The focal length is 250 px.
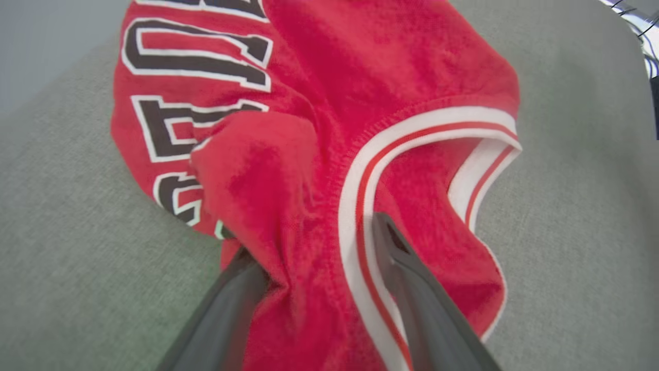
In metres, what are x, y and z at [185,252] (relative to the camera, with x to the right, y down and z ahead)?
(-0.071, 0.027, 0.121)

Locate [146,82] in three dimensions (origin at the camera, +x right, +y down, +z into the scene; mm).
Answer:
(-76, -48, 102)

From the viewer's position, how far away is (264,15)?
0.380 ft

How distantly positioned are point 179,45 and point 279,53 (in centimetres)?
4.2

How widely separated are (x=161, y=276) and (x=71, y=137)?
10.7 centimetres

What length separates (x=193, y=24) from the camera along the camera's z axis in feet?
0.345

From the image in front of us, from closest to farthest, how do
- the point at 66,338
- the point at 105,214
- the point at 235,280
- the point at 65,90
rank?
the point at 235,280 < the point at 66,338 < the point at 105,214 < the point at 65,90

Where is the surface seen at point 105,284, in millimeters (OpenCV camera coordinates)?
(-102, 40, 110)

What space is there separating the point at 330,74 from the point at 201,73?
5.8 centimetres

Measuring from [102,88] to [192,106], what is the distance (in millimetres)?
118

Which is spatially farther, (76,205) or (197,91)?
(76,205)

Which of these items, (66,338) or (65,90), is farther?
(65,90)

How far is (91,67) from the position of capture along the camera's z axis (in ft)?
0.560

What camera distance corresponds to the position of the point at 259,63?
11.0cm

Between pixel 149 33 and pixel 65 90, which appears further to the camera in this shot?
pixel 65 90

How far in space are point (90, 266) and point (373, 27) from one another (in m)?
0.178

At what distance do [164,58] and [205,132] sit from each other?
36 millimetres

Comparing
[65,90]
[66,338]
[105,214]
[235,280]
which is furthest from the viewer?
[65,90]

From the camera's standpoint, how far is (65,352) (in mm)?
97

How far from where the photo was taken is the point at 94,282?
0.361 feet

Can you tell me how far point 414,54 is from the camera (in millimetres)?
125

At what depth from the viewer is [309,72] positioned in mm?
122

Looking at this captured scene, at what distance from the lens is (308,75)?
122 mm
